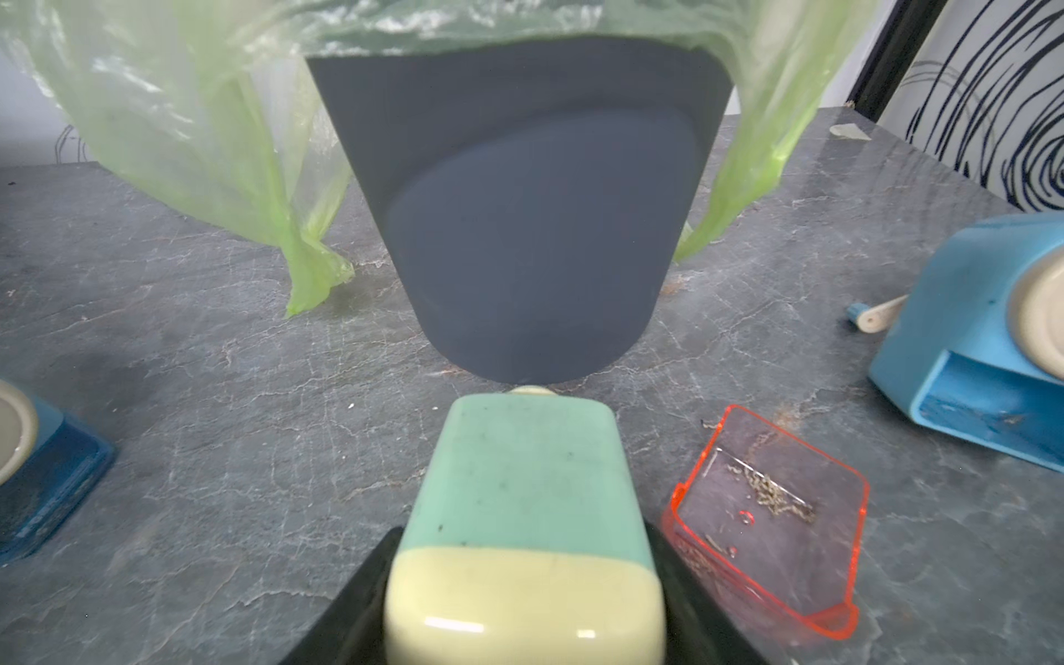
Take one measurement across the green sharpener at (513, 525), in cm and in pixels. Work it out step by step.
Actual span: about 4.5 cm
Opposite edges: (407, 525), (643, 525)
Span in pixels = 643 - 407 = 236 px
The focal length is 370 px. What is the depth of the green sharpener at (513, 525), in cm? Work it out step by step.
Depth = focal length * actual span / span in pixels = 370 * 4.5 / 236 = 7.1 cm
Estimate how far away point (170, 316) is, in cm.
25.8
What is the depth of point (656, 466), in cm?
17.2
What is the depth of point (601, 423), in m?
0.09
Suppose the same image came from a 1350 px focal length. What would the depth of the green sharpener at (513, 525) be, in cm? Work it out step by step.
Depth = focal length * actual span / span in pixels = 1350 * 4.5 / 236 = 25.7 cm
